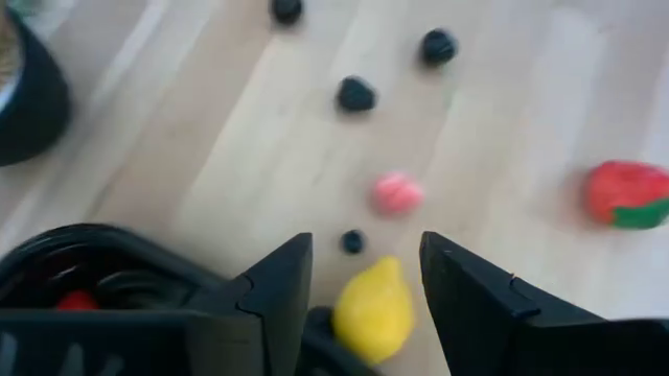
1. Which of the yellow lemon or the pink berry has the larger y coordinate if y increases upward in the image?
A) the pink berry
B) the yellow lemon
A
2. With y measured upward from the image's bottom edge, which of the pink berry or the yellow lemon comes first when sorting by y descending?
A) the yellow lemon
B) the pink berry
B
